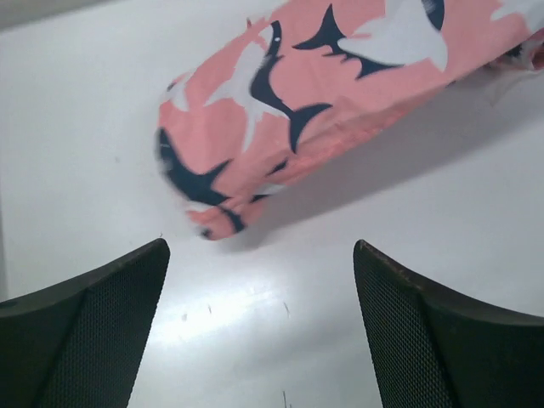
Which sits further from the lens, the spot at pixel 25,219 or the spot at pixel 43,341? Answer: The spot at pixel 25,219.
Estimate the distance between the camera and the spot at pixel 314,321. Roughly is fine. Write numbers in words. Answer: Thirty-six centimetres.
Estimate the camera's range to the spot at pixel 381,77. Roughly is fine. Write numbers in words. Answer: Twenty-seven centimetres.
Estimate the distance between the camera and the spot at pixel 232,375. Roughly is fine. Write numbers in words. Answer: Thirty-four centimetres.
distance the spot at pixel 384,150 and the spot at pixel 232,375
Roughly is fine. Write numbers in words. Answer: Thirty-one centimetres.
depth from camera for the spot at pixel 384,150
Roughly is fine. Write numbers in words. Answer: Forty-two centimetres.
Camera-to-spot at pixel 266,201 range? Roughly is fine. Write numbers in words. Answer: Forty centimetres.
